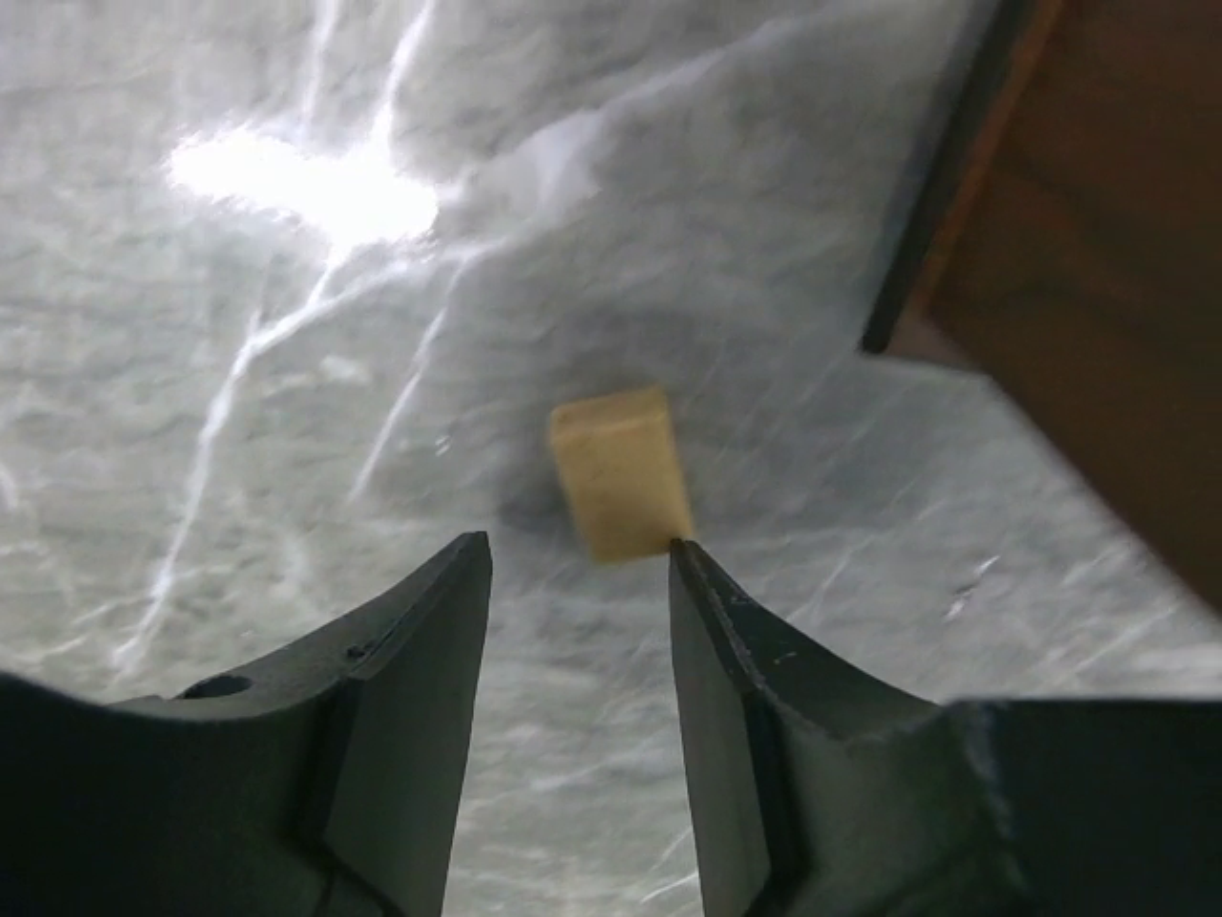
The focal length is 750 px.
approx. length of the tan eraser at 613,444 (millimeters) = 33
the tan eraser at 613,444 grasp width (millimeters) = 22
